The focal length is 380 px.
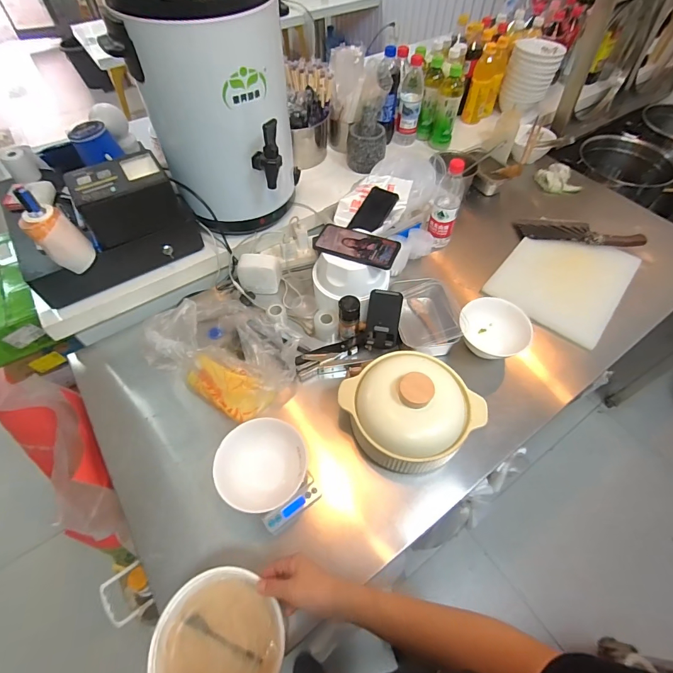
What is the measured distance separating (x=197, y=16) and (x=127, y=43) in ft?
0.39

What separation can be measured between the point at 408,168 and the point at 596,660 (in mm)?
985

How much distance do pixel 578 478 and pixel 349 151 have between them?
1.47 meters

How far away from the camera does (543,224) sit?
1042 mm

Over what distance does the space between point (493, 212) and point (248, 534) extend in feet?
3.56

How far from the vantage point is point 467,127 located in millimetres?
1223

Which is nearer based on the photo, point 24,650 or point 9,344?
point 9,344

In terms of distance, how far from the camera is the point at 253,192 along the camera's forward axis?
79.4 centimetres

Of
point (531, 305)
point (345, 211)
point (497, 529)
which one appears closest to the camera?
point (531, 305)

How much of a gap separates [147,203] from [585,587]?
1.85 metres

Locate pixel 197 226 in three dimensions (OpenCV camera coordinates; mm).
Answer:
(-312, -248, 856)

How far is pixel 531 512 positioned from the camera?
1.45m

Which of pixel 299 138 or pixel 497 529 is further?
pixel 497 529

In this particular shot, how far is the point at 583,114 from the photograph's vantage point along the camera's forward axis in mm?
1349

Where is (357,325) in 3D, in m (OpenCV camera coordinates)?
(0.045, -0.025, 0.809)

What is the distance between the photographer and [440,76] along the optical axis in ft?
3.37

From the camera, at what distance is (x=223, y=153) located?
2.474 feet

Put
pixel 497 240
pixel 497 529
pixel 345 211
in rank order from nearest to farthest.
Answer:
pixel 345 211 → pixel 497 240 → pixel 497 529

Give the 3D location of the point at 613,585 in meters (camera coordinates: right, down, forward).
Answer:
(0.999, 0.897, 1.350)

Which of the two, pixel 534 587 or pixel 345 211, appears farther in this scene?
pixel 534 587

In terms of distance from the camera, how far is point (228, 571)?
1.773 ft

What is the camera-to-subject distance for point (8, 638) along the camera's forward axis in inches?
50.28

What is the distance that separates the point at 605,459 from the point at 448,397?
125.1 centimetres
